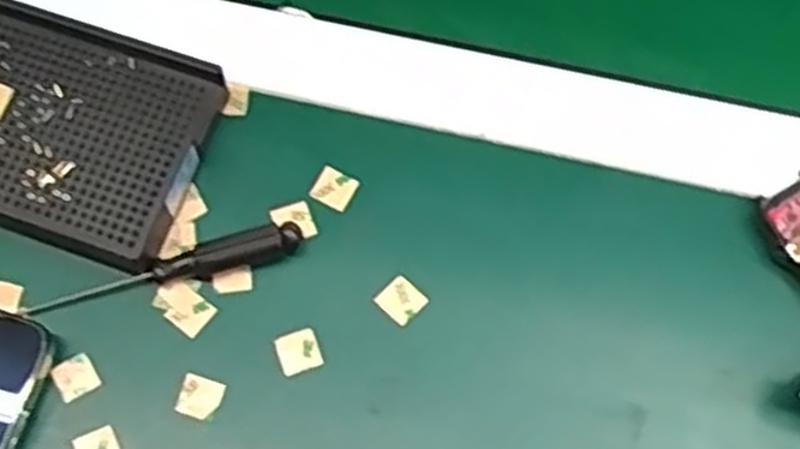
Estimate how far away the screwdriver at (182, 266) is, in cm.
38.3
